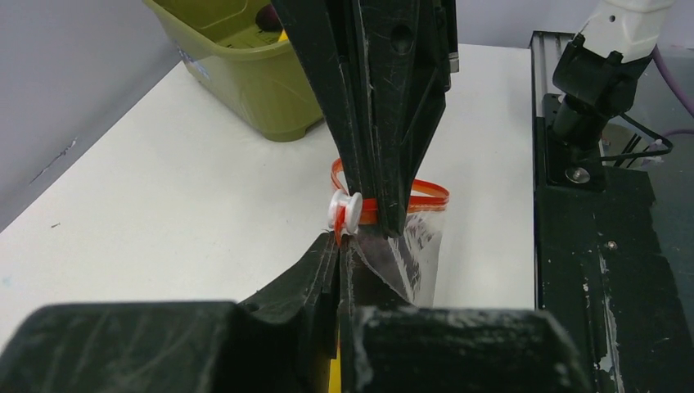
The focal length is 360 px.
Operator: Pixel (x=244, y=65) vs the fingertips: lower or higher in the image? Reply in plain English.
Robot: In the image, pixel (x=244, y=65) appears higher than the fingertips.
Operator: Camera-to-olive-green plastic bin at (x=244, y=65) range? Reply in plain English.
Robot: In this image, the depth of the olive-green plastic bin is roughly 43.7 cm.
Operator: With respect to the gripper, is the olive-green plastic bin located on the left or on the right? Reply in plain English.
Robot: The olive-green plastic bin lies to the gripper's left.
